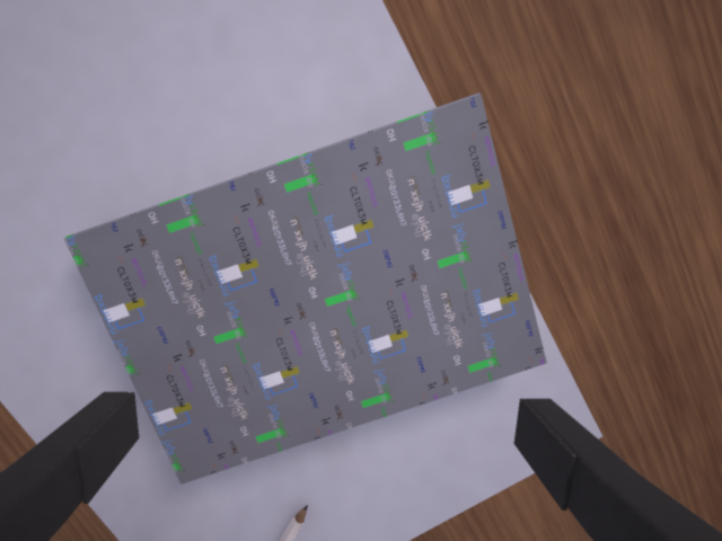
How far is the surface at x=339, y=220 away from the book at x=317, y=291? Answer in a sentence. The distance separating the surface at x=339, y=220 and the book at x=317, y=291 is roughly 1.4 in.
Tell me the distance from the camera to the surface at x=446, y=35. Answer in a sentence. The z-distance from the camera to the surface at x=446, y=35 is 7.6 in.
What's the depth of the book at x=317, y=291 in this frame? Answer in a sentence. The camera depth at the book at x=317, y=291 is 7.2 in.
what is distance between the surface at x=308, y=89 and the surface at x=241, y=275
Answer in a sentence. The direct distance between the surface at x=308, y=89 and the surface at x=241, y=275 works out to 3.9 in.
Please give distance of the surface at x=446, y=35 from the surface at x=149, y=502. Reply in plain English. Straight-line distance, the surface at x=446, y=35 to the surface at x=149, y=502: 12.3 in.
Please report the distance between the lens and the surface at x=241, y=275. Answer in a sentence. The surface at x=241, y=275 lies at roughly 7.0 in from the camera.
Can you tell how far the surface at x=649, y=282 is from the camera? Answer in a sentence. From the viewpoint of this photo, the surface at x=649, y=282 is 9.1 in away.
